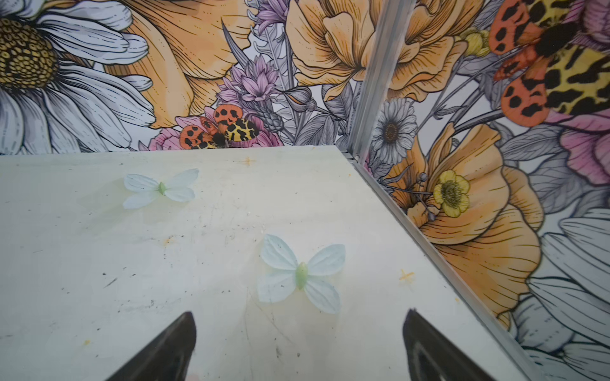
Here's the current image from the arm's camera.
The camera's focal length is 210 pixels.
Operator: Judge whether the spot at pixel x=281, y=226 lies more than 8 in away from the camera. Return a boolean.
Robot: true
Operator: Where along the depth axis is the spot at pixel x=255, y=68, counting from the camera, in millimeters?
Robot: about 380 mm
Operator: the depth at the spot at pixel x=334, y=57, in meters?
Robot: about 0.407 m
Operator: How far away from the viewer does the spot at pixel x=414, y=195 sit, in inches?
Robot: about 15.3 in
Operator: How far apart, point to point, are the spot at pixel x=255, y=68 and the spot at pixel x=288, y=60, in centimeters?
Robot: about 6.2 cm
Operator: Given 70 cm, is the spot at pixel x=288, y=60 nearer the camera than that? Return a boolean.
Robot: true
